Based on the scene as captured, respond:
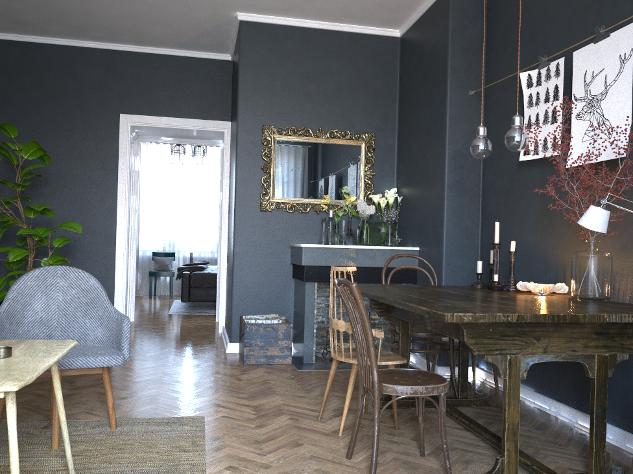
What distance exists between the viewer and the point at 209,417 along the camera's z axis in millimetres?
3108

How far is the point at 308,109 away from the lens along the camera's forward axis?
5247mm

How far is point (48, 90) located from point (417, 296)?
15.8 feet

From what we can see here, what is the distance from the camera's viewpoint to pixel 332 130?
525 cm

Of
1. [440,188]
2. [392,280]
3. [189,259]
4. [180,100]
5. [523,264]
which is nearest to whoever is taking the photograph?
[523,264]

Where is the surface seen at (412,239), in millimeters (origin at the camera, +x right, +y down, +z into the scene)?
(828, 20, 4939)

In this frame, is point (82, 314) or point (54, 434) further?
point (82, 314)

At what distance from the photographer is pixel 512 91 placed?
3996mm

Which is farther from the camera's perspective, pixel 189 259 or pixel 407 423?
pixel 189 259

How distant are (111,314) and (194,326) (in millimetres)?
3744

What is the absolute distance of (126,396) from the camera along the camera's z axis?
11.5 feet

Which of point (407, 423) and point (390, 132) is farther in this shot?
point (390, 132)

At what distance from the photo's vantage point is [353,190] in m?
5.30

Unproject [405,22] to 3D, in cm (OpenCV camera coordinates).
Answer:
(81, -193, 522)

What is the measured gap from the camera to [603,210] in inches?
89.7

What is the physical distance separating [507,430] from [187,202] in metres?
8.99

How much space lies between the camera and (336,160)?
5.27 metres

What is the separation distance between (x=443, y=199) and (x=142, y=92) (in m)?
3.49

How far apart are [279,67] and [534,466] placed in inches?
156

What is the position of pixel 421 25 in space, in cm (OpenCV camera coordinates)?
(89, -180, 490)

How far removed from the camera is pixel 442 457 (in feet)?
8.55

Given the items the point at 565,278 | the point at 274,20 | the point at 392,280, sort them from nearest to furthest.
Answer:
the point at 565,278 → the point at 392,280 → the point at 274,20

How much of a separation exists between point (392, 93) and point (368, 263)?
1.74 m
